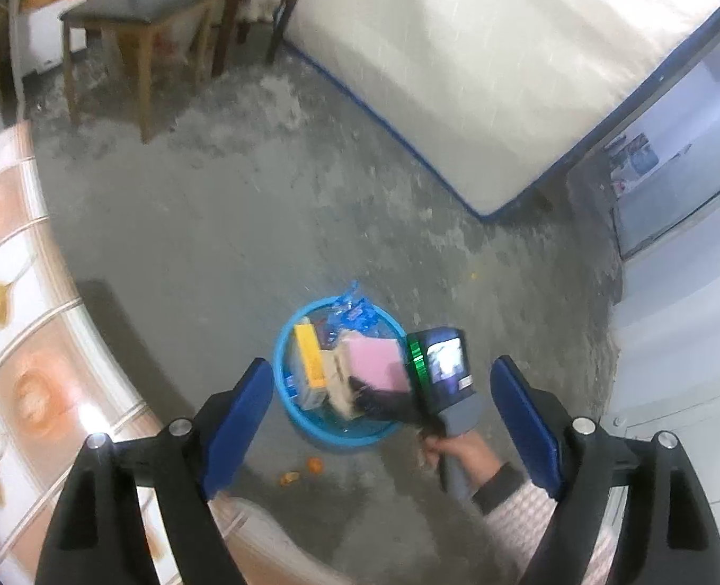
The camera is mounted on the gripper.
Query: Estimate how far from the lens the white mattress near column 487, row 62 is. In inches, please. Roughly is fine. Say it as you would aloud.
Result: Thirty-three inches.
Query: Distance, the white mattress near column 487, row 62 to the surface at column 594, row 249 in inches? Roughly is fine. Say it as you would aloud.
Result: Fifty-eight inches.
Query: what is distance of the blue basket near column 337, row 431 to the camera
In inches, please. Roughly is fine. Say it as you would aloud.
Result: Twenty inches.
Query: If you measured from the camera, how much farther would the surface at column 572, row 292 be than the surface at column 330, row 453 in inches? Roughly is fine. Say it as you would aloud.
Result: Twenty-seven inches.
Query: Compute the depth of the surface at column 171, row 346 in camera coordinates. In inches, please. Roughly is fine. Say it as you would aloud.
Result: Twenty-four inches.
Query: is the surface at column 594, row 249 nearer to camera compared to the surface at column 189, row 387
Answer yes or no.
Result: No.
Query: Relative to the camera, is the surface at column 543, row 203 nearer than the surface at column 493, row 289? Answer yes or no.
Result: No.
